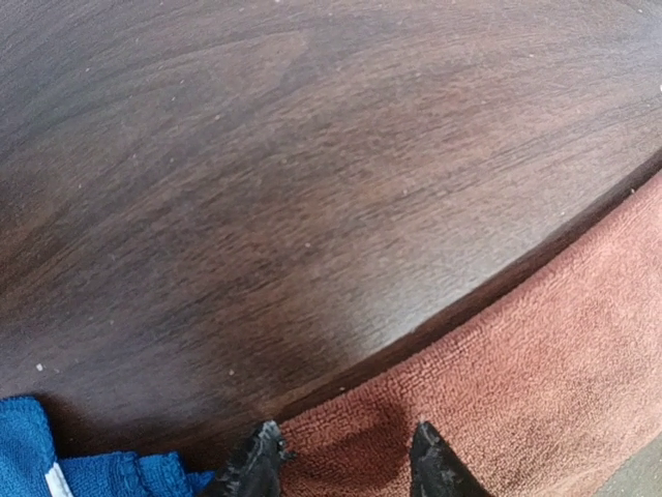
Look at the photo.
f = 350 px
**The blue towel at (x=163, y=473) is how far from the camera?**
~7.8 centimeters

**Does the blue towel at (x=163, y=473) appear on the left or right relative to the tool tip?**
left

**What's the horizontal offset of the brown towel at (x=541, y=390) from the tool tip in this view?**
7.0 centimeters right

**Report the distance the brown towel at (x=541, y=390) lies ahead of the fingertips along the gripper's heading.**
~1.3 centimeters

